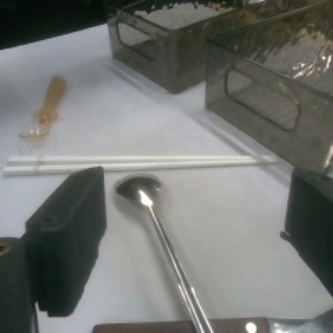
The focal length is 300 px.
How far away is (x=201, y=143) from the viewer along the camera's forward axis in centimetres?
29.7

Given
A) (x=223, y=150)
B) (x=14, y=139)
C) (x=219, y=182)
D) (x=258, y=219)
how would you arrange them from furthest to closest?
(x=14, y=139) → (x=223, y=150) → (x=219, y=182) → (x=258, y=219)

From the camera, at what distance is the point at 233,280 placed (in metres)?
0.196

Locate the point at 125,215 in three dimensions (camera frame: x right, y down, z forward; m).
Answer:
(-0.032, 0.039, 0.236)

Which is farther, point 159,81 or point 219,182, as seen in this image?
point 159,81

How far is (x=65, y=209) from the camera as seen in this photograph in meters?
0.074

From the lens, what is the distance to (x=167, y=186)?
0.258 meters

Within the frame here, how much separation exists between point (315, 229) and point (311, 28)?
0.386 m

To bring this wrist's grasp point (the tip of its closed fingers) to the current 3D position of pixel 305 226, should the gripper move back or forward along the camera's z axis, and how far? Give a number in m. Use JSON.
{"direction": "back", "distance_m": 0.023}

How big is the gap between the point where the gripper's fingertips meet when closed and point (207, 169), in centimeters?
16.0

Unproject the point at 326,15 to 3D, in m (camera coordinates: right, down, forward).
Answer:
(0.209, -0.196, 0.389)

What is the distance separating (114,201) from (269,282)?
130 mm

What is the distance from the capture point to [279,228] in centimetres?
22.4

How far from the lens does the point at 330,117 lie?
217 millimetres

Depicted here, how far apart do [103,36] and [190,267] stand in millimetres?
427

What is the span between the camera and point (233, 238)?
21.9 centimetres

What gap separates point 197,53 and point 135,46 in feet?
0.277

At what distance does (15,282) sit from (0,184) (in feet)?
0.793

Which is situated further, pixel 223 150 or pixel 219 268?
pixel 223 150

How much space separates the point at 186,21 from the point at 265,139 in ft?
1.033

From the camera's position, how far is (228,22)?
0.353 m

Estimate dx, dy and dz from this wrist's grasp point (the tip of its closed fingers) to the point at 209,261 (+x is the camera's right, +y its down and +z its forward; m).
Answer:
(0.019, 0.059, 0.094)

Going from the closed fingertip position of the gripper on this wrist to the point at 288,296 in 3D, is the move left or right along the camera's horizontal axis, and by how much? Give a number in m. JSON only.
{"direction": "right", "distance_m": 0.066}

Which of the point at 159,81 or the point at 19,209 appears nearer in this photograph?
the point at 19,209

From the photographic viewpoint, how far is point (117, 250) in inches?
8.44

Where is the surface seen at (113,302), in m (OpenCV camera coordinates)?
(-0.033, 0.085, 0.188)

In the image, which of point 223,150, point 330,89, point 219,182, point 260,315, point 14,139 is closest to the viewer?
point 260,315
